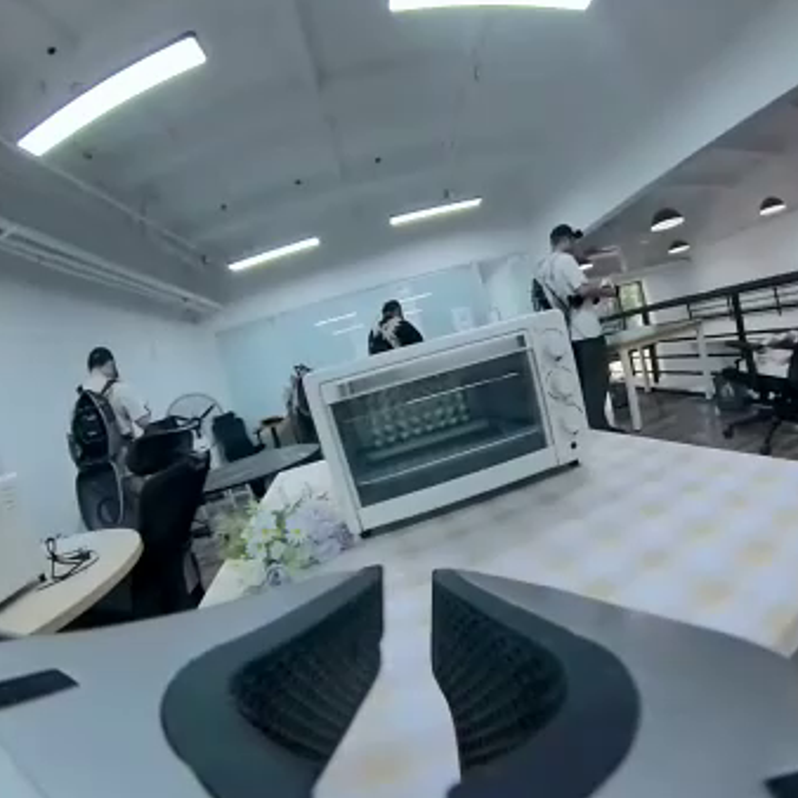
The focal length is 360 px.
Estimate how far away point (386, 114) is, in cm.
345.1
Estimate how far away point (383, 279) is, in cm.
542.5
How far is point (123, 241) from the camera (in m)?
3.568
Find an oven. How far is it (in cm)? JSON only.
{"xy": [442, 419], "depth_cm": 58.6}
